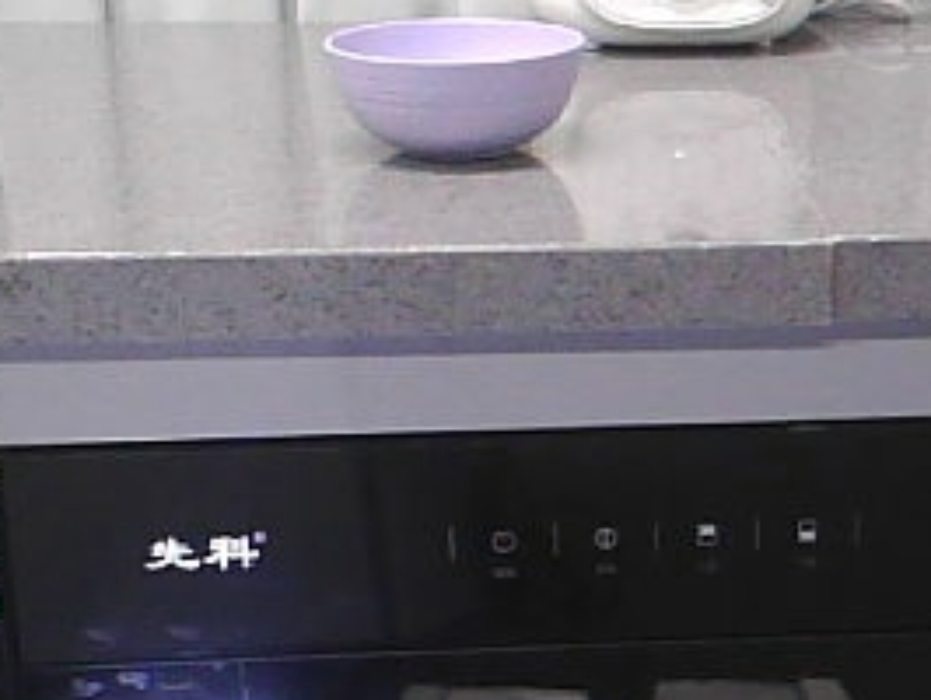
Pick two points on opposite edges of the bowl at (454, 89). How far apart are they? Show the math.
Physical span ~ 11.4 cm
Edge pixels: (341, 89), (568, 89)
Span in the image = 568 - 341 = 227 px
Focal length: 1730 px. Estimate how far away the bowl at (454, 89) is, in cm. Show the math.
Distance from the camera = focal length * physical span / span in the image = 1730 * 11.4 / 227 = 86.9 cm
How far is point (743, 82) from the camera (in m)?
1.101
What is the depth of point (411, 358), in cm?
76.7
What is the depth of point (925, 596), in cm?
82.9
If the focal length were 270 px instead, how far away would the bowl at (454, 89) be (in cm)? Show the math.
Distance from the camera = focal length * physical span / span in the image = 270 * 11.4 / 227 = 13.6 cm
